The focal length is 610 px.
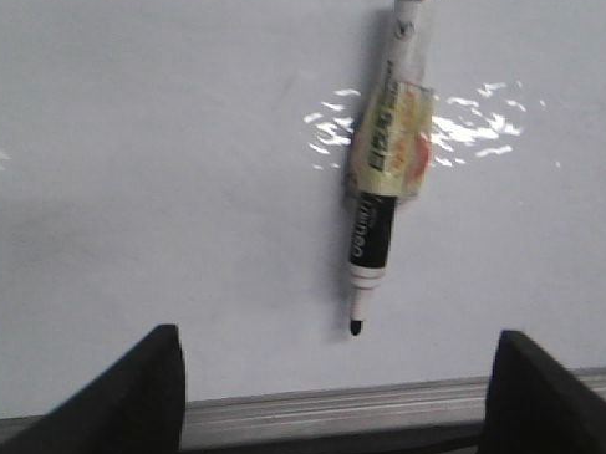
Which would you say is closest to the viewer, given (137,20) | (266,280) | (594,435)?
(594,435)

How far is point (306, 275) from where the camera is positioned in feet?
0.812

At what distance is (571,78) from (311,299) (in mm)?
135

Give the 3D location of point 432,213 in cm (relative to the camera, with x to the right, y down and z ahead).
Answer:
(5.2, -0.5, 24.4)

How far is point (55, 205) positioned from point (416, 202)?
0.138 metres

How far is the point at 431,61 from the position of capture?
232 mm

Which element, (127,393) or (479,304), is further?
(479,304)

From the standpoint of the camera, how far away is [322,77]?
23.1 cm

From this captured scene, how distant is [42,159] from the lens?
0.233 meters

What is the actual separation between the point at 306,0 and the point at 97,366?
0.534 ft

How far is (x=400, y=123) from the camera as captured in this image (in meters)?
0.213

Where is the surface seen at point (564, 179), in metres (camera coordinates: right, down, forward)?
(0.106, -0.019, 0.243)

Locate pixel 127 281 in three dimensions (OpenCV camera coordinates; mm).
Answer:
(-68, 21, 245)

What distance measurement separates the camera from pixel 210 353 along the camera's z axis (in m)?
0.253

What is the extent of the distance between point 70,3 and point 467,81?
14.9cm

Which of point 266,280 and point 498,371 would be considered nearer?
point 498,371

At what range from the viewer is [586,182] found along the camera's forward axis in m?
0.244

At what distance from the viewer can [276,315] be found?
0.251 m

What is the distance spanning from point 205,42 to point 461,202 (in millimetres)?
116

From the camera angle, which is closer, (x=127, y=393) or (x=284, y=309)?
(x=127, y=393)

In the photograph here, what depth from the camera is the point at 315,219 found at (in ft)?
0.797

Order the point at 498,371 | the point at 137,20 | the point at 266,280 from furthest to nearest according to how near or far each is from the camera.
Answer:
the point at 266,280 → the point at 137,20 → the point at 498,371
